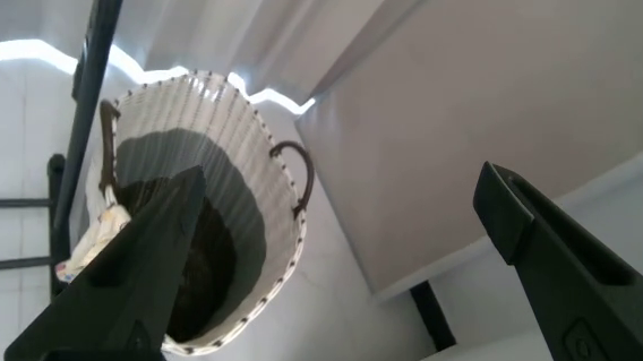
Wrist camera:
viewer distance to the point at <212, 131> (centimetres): 80.4
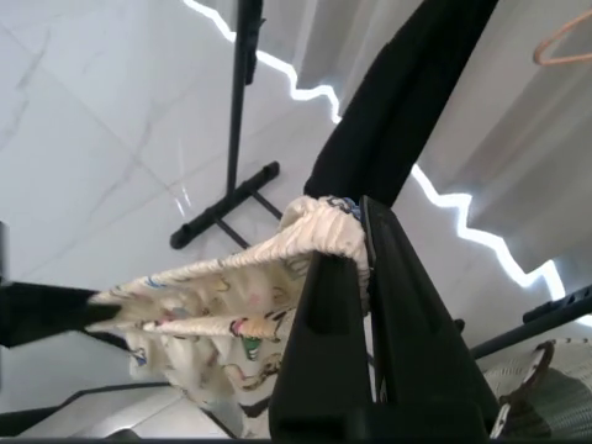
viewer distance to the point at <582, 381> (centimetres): 77.0
